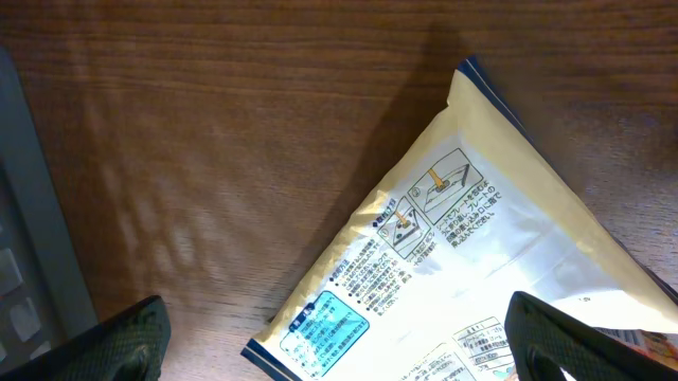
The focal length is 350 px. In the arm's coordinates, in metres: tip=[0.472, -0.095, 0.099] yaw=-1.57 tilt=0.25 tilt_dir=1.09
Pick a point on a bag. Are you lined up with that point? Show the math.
Bag: pixel (471, 229)
Where the gripper would land: (375, 203)
Offset right in the picture ~ 0.042 m
Offset up in the picture ~ 0.005 m, after correcting for the viewing angle (in raw pixels, the point is below the landing spot)
Picture right, in the arm's axes = (cos(yaw), sin(yaw)) = (cos(-1.57), sin(-1.57)) = (0.001, -1.000)
Picture up, in the arm's axes = (-sin(yaw), cos(yaw)) = (1.000, 0.001)
Move = offset right * picture right + offset up * picture up = 0.042 * (0.001, -1.000) + 0.005 * (1.000, 0.001) = (0.005, -0.042) m
Goal = tip + move = (0.472, -0.095) + (0.005, -0.042) = (0.477, -0.137) m
Length of the move = sqrt(0.005**2 + (-0.042)**2) = 0.042 m
Lined up (within 0.02 m)? 0.042 >= 0.02, so no
